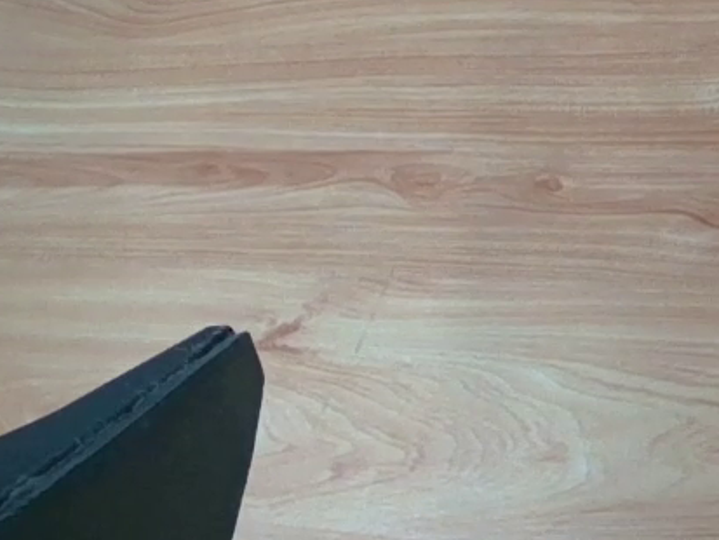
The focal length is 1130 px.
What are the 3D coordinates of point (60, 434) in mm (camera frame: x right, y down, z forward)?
(-27, 15, 111)

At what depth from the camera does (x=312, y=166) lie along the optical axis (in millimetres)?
420

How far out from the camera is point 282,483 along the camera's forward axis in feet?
1.30

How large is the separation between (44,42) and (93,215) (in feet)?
0.27

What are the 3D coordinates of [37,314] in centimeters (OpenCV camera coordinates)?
(-12.0, 1.6, 45.7)

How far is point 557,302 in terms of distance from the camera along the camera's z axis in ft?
1.21

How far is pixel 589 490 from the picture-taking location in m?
0.35

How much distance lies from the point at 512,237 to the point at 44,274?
0.19 metres

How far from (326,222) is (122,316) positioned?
8.8 centimetres

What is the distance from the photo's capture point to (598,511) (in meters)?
0.35

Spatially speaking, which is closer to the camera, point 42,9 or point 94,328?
point 94,328

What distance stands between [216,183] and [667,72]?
0.17 meters

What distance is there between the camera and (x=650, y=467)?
34.5cm

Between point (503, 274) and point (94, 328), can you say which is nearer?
point (503, 274)

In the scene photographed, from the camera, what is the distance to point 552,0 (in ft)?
1.29

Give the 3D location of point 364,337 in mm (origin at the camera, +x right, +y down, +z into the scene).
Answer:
(4, 23, 396)

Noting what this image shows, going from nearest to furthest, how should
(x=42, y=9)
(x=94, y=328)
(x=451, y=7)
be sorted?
(x=451, y=7), (x=94, y=328), (x=42, y=9)

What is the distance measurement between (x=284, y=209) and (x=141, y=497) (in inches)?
12.11

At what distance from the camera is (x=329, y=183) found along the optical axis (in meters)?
0.41

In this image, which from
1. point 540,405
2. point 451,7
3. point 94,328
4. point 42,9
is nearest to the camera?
point 540,405

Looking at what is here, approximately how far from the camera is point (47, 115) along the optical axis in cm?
47.8
